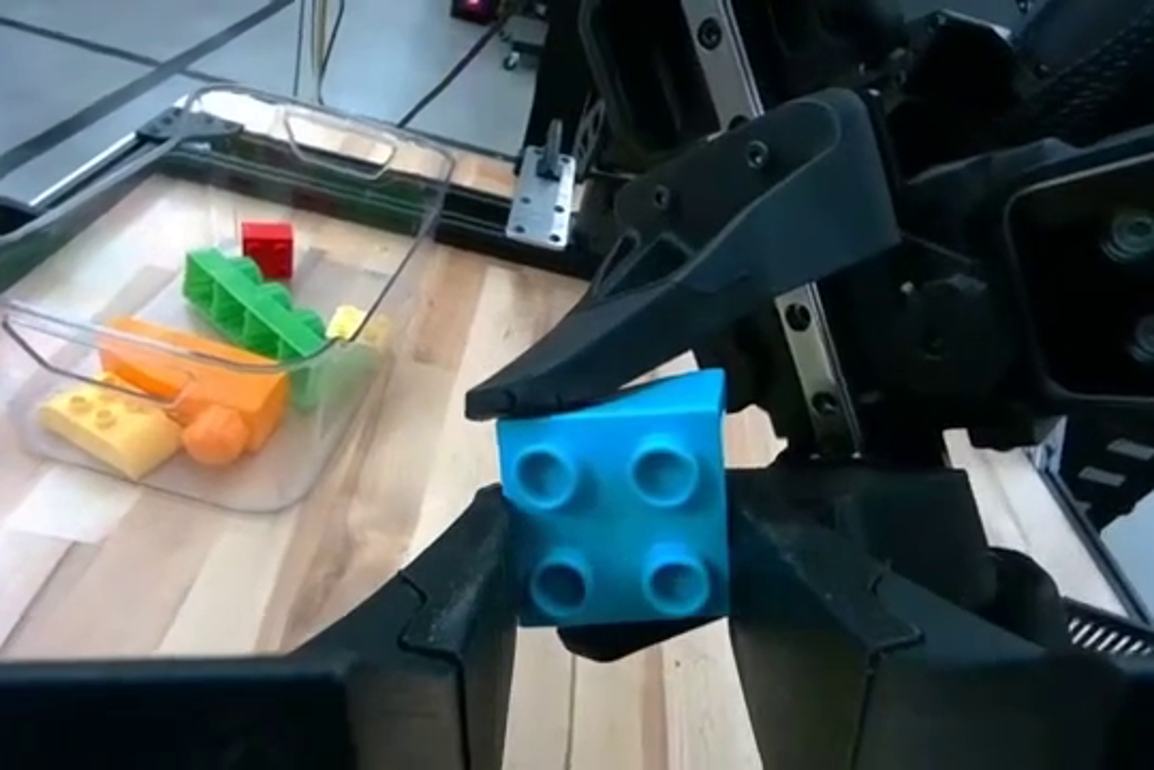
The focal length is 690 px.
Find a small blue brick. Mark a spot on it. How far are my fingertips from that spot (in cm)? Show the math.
Where the fingertips would meet: at (621, 512), depth ~ 11.0 cm
Small blue brick: at (620, 497), depth ~ 9.4 cm
Forward = object depth - fingertip depth = 9.4 - 11.0 = -1.6 cm
Right of the fingertips ~ -0.2 cm
Down from the fingertips ~ -0.5 cm
Straight-line distance = sqrt(forward**2 + right**2 + down**2) = sqrt((-1.6)**2 + (-0.2)**2 + (-0.5)**2) = 1.7 cm
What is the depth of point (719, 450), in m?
0.092
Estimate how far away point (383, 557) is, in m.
0.339
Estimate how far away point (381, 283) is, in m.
0.500
